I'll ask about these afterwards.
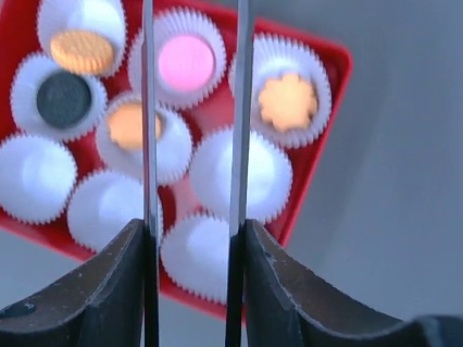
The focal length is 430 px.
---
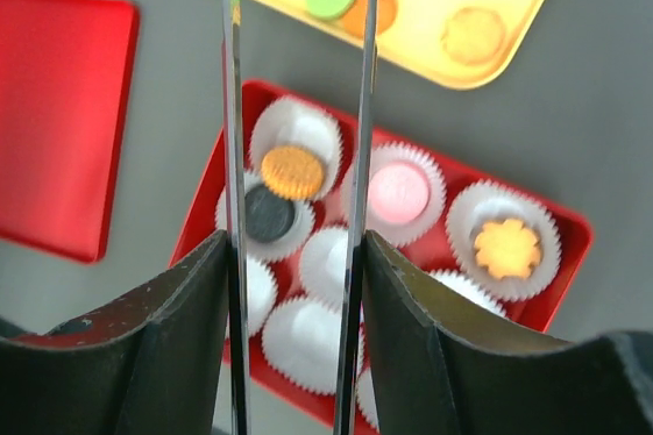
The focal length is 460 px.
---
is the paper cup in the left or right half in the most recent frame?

right

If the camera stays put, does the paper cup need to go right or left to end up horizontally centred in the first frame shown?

right

